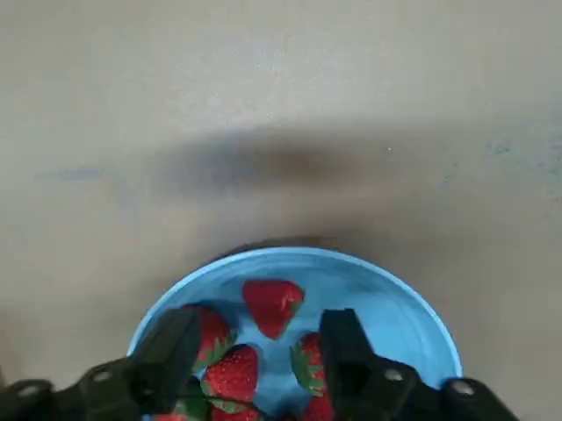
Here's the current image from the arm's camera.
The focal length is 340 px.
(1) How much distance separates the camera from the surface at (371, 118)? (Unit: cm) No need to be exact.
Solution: about 18 centimeters
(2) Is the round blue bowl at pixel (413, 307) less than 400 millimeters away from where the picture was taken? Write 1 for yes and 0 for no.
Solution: 1
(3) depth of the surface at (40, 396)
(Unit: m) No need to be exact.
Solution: about 0.09 meters
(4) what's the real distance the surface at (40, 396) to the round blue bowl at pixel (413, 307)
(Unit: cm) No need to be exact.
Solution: about 17 centimeters
